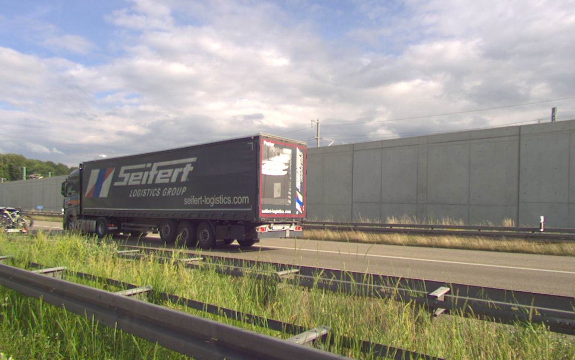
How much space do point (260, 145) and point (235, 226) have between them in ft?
10.2

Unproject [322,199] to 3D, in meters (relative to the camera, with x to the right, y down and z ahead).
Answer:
(1.09, 0.59, 13.23)

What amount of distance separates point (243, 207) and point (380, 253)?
16.9 feet

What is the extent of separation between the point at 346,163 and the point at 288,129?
7.82 feet

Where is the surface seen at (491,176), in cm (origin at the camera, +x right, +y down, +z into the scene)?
(1091, -20, 2299)

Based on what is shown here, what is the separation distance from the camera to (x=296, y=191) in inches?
519

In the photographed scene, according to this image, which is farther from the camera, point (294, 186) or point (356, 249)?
point (356, 249)

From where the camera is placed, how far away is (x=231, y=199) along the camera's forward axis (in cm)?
1497

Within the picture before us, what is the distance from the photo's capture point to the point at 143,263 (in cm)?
739

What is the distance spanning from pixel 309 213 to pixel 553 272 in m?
6.48

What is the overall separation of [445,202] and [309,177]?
1436 cm

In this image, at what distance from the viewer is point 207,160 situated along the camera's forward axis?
16.1 meters

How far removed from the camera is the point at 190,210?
54.4 feet

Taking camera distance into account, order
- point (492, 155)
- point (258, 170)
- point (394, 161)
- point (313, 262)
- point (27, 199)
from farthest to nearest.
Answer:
point (27, 199) → point (394, 161) → point (492, 155) → point (258, 170) → point (313, 262)

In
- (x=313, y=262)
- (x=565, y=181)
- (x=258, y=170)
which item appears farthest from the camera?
(x=565, y=181)

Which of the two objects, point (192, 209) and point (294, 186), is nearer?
point (294, 186)

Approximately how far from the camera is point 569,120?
20.9 meters

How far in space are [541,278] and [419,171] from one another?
54.1 ft

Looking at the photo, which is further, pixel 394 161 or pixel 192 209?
pixel 394 161

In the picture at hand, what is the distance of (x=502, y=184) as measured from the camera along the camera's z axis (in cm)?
2263

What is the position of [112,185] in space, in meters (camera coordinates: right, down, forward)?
(-8.56, 0.29, 20.66)

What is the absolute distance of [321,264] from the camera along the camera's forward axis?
11.7 meters

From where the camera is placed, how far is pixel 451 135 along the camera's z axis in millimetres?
24481
